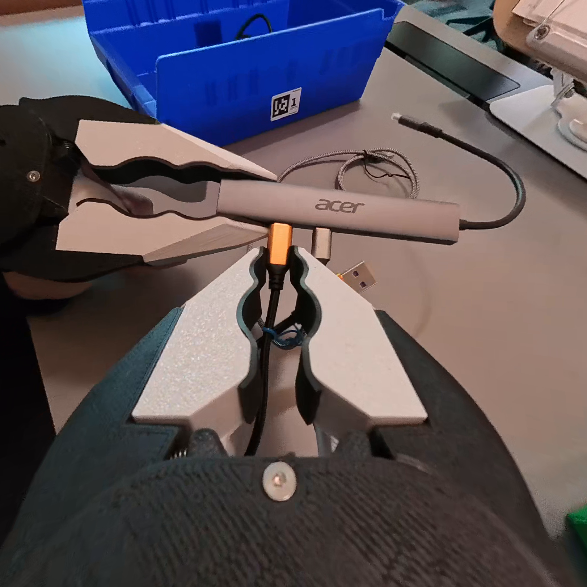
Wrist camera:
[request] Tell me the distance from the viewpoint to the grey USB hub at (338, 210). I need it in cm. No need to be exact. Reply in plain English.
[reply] The z-distance from the camera to the grey USB hub at (338, 210) is 14 cm.
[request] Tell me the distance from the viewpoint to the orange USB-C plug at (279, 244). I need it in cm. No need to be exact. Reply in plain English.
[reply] The z-distance from the camera to the orange USB-C plug at (279, 244) is 14 cm.
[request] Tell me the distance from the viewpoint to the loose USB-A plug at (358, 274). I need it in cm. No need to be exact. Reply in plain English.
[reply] The z-distance from the camera to the loose USB-A plug at (358, 274) is 17 cm.
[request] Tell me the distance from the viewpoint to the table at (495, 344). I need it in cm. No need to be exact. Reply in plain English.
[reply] The z-distance from the camera to the table at (495, 344) is 25 cm.
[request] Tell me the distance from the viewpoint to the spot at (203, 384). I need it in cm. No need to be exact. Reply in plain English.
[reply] The z-distance from the camera to the spot at (203, 384) is 7 cm.
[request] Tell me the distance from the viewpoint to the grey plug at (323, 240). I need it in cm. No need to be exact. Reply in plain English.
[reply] The z-distance from the camera to the grey plug at (323, 240) is 14 cm.
